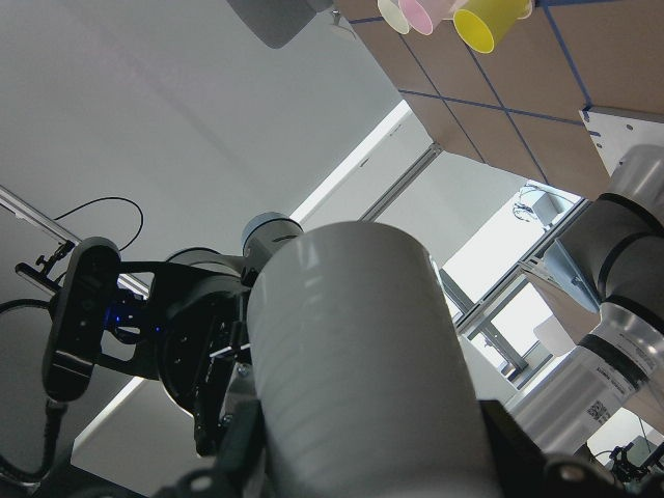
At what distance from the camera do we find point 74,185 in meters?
2.287

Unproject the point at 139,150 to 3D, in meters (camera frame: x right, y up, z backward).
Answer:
(-0.935, 0.472, -2.319)

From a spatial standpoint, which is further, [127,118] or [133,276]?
[127,118]

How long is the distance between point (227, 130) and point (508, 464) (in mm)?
2448

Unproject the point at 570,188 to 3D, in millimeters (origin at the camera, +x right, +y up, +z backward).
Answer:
(521, 134, -1065)

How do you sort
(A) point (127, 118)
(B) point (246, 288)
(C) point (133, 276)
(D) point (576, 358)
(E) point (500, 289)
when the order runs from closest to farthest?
(B) point (246, 288), (C) point (133, 276), (D) point (576, 358), (E) point (500, 289), (A) point (127, 118)

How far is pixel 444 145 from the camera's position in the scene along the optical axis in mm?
1483

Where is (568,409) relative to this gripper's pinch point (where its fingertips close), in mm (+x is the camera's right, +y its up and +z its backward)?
(278, -141, -436)

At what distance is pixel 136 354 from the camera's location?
0.911 ft

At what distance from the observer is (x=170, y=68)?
7.309 ft

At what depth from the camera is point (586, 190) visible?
1.008 metres

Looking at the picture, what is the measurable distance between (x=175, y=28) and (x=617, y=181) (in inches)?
80.37

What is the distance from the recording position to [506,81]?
910 millimetres

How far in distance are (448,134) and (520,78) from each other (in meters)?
0.516

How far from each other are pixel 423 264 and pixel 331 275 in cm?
3.1

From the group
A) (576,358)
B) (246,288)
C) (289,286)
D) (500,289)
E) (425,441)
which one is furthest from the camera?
(500,289)

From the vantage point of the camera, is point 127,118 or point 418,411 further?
point 127,118

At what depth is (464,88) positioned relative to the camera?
1.070m

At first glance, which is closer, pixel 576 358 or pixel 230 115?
pixel 576 358

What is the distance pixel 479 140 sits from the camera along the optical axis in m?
1.242

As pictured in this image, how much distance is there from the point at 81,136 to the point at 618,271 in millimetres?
2273

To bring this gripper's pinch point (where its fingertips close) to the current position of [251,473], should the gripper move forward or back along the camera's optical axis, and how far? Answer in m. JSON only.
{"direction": "back", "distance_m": 0.034}

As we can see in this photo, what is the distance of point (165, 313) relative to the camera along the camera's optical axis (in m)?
0.271

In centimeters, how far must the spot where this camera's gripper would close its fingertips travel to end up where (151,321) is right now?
16.5

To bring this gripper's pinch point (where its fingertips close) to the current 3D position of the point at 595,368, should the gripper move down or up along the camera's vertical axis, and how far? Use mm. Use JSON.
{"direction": "down", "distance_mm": 91}

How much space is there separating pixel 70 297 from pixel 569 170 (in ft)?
3.270

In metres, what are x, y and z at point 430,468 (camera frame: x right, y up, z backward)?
(0.021, -0.049, -0.108)
